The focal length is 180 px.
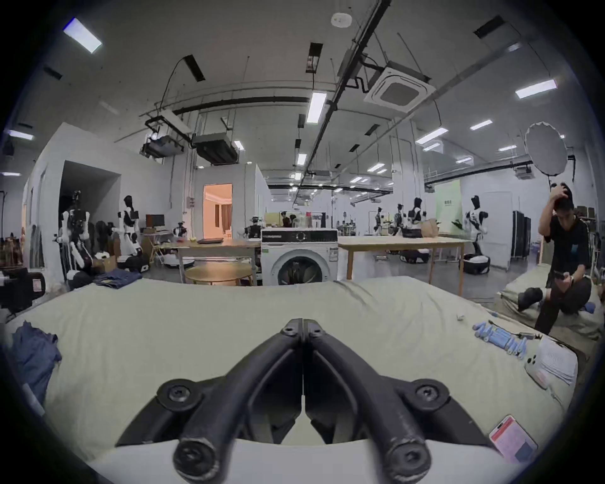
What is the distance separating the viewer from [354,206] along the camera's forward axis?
7.535 meters

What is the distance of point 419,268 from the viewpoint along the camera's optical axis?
10.881 ft

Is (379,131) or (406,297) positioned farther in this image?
(379,131)

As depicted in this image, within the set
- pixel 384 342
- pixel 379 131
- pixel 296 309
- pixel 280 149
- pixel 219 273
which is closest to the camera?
pixel 384 342

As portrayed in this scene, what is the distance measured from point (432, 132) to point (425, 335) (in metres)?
5.333

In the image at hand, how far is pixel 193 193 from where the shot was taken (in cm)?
558.2

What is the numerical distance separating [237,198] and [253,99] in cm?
351.2

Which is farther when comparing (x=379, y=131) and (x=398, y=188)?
(x=379, y=131)

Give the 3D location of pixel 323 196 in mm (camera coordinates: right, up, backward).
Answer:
(968, 2081, -7882)

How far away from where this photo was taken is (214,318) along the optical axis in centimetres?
52.8

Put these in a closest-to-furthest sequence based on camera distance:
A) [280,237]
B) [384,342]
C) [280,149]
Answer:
[384,342] → [280,237] → [280,149]

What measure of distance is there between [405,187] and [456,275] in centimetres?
416.6

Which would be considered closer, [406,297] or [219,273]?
[406,297]

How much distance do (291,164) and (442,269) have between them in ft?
25.362

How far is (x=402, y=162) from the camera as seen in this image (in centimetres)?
559.4

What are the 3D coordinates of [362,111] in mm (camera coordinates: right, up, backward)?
(2230, 4858, -5245)

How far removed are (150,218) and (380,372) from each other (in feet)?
18.854

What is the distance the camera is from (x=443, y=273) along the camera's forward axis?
8.810 ft

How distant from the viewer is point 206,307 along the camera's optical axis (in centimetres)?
60.4

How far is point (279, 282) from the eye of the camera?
1.354 m

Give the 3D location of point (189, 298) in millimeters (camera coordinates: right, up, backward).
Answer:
(-499, -249, -668)

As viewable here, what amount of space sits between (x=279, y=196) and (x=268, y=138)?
2.903 meters

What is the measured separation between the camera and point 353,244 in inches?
53.53
